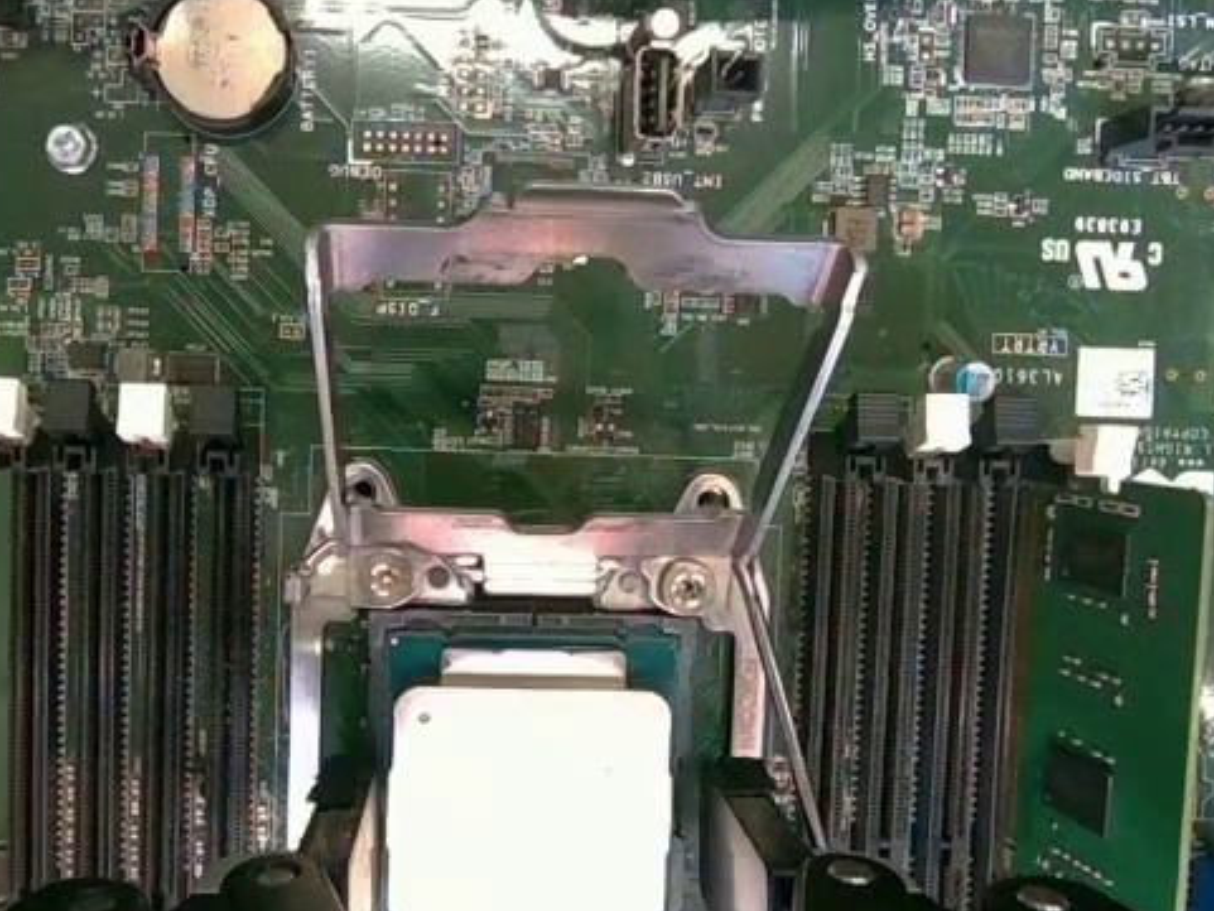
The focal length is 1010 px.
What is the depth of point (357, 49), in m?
0.156
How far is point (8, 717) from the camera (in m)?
0.155
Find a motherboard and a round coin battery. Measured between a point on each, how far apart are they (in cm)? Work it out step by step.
Motherboard: at (950, 170), depth ≈ 16.0 cm
Round coin battery: at (223, 59), depth ≈ 15.0 cm
Gap across the image ≈ 11.5 cm
Depth gap = 16.0 - 15.0 = 1.0 cm
Straight-line distance = sqrt(gap across the image^2 + depth gap^2) = sqrt(11.5^2 + 1.0^2) = 11.5 cm
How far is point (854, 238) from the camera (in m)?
0.158
